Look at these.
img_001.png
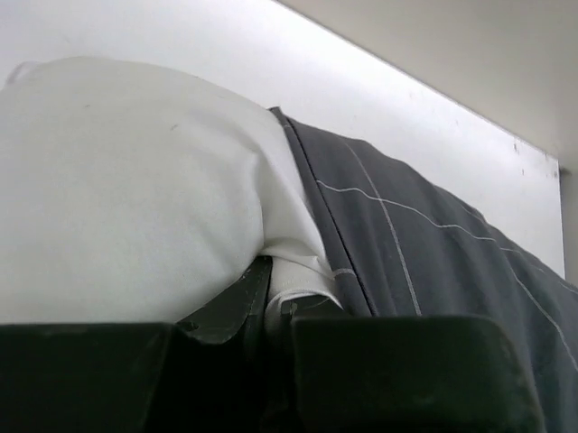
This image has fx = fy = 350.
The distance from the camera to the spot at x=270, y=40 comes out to 429 millimetres.
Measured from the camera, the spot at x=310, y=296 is 95 millimetres away.
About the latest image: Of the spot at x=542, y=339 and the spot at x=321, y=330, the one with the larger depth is the spot at x=542, y=339.
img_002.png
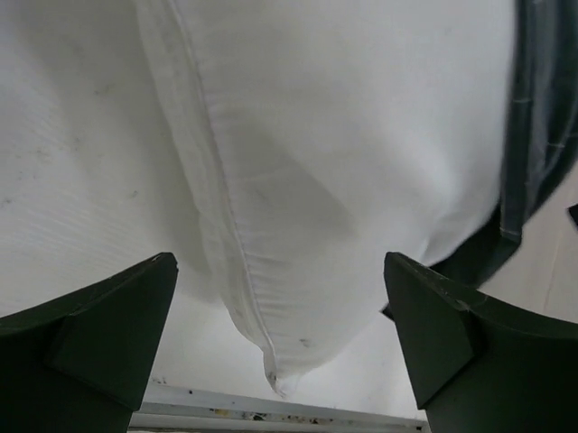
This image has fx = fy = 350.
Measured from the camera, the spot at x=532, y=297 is 768 millimetres away.
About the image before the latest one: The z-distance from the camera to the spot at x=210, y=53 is 391 millimetres.
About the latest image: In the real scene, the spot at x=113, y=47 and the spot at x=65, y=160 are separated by 72 millimetres, point to point.
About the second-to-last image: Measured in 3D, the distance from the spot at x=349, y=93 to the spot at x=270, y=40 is 118 millimetres.
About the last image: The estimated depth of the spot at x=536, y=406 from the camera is 61 millimetres.
